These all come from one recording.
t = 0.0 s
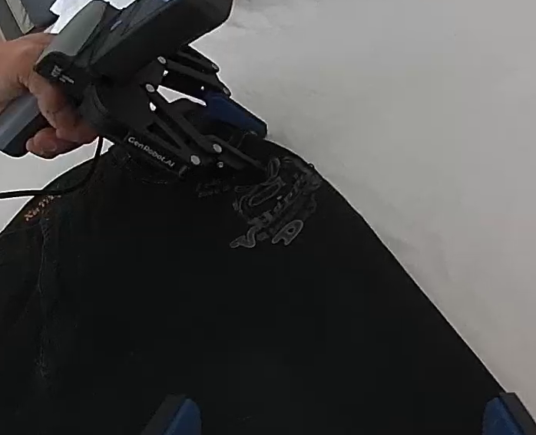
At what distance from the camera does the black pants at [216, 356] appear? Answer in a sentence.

From the viewpoint of this photo, the black pants at [216, 356] are 21.8 cm away.

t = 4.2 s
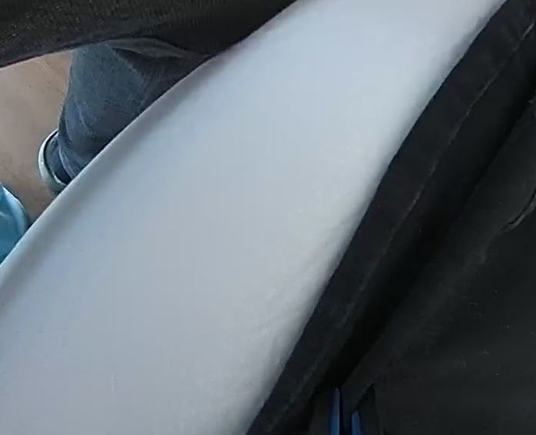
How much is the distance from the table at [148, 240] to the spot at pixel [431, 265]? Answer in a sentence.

In the real scene, the table at [148, 240] and the spot at pixel [431, 265] are separated by 8.8 cm, point to point.

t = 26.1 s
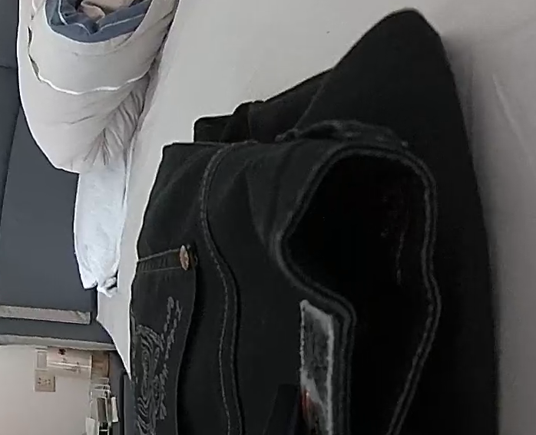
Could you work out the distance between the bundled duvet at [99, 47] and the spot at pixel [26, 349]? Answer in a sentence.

Between the bundled duvet at [99, 47] and the spot at pixel [26, 349], the distance is 139.0 cm.

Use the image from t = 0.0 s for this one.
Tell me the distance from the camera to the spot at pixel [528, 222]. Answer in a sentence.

Seen from the camera, the spot at pixel [528, 222] lies at a depth of 24.0 cm.

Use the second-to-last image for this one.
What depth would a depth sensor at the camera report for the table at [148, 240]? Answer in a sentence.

Measured from the camera, the table at [148, 240] is 13.4 cm away.

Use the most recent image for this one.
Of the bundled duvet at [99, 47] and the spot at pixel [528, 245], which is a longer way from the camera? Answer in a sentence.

Seen from the camera, of the bundled duvet at [99, 47] and the spot at pixel [528, 245] the further one is the bundled duvet at [99, 47].

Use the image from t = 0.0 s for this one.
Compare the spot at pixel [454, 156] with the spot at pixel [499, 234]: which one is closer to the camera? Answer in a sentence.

Of the spot at pixel [454, 156] and the spot at pixel [499, 234], the camera is closer to the spot at pixel [499, 234].

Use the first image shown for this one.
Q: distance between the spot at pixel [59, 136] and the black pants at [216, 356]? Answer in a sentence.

Measured in 3D, the distance from the spot at pixel [59, 136] to the black pants at [216, 356] is 19.7 cm.

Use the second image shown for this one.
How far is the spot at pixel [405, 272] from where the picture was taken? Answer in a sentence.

Looking through the camera, the spot at pixel [405, 272] is about 14.2 cm away.

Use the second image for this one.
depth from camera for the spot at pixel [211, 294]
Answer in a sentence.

The camera sees the spot at pixel [211, 294] at a depth of 13.0 cm.

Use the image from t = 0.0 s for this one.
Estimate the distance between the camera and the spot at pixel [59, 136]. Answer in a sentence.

Relative to the camera, the spot at pixel [59, 136] sits at a depth of 30.7 cm.

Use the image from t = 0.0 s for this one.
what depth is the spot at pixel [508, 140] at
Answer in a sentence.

The distance between the lens and the spot at pixel [508, 140] is 28.8 cm.

